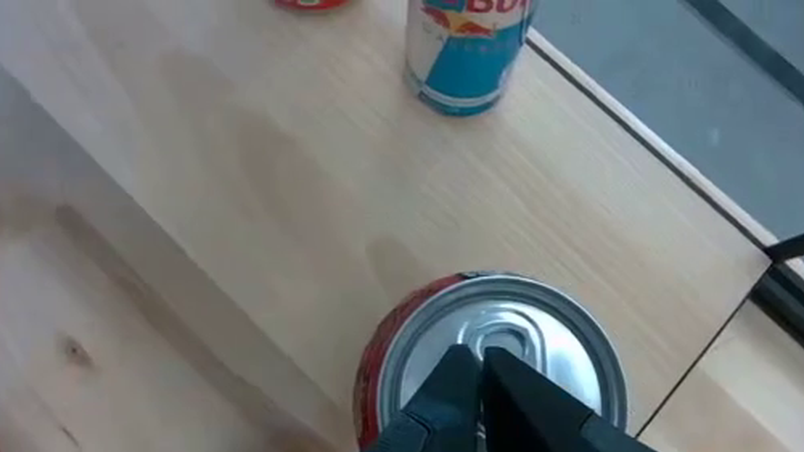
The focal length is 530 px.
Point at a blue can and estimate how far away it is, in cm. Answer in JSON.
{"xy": [465, 32], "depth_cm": 19.8}
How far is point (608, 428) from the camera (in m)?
0.070
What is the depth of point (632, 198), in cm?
25.7
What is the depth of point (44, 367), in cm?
26.1
